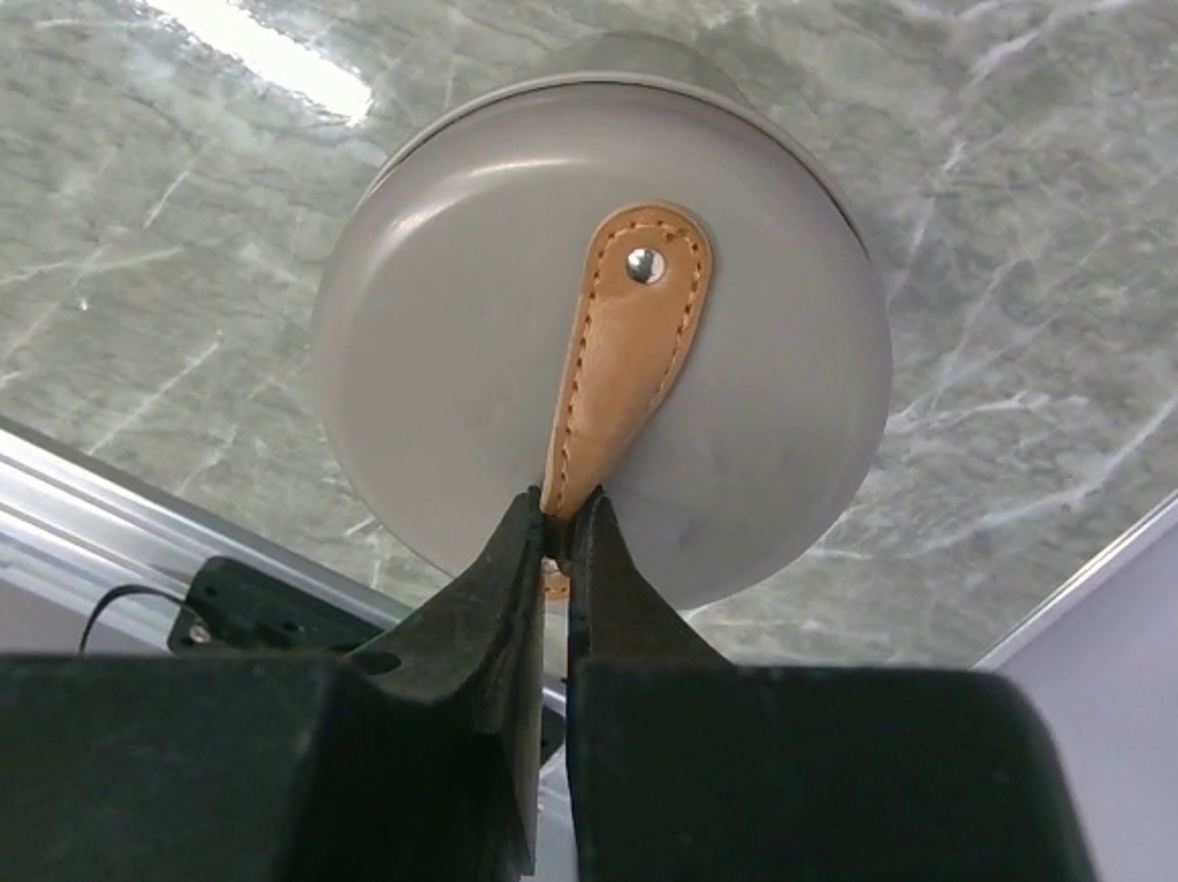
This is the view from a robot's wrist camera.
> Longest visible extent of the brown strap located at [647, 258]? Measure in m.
0.047 m.
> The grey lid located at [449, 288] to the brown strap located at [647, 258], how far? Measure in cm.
3.6 cm.
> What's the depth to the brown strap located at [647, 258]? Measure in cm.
12.9 cm.
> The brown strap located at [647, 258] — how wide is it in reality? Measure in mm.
18 mm.
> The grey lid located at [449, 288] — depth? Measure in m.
0.139 m.
